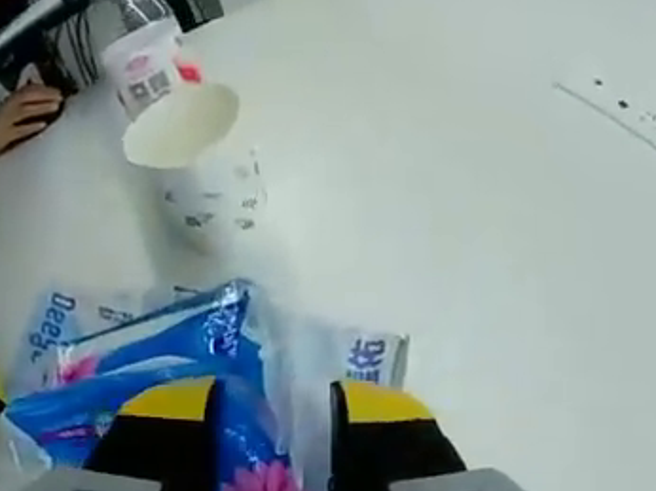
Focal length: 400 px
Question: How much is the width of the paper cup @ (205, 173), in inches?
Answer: 2.0 inches.

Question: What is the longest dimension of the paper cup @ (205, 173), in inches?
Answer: 3.8 inches.

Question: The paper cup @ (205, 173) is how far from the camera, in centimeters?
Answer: 18.0 centimeters.

